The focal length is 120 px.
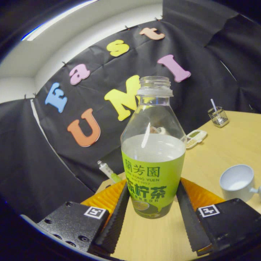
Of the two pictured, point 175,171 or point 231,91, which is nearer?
point 175,171

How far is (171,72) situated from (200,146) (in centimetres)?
71.0

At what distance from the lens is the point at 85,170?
3.235ft

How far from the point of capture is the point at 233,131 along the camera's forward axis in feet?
1.348

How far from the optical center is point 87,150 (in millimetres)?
981

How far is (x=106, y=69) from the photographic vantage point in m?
0.896

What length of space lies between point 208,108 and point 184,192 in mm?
941

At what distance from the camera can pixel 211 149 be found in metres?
0.431

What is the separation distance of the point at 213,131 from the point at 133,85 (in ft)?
2.362

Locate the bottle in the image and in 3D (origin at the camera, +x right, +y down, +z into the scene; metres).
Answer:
[153,119], at (0.019, -0.010, 0.095)

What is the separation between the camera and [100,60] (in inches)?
35.10

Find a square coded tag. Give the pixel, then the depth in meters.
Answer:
[94,212], 0.065 meters

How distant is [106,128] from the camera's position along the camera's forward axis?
0.953m

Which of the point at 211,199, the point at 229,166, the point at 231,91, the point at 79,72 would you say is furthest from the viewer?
the point at 79,72

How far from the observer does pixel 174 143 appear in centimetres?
9.0

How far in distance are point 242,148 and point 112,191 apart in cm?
45.0

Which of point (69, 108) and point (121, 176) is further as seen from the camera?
point (69, 108)

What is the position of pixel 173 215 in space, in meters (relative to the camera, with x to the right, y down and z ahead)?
(0.102, 0.275, 0.224)

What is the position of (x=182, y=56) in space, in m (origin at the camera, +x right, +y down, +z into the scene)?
(0.414, -0.766, 0.756)
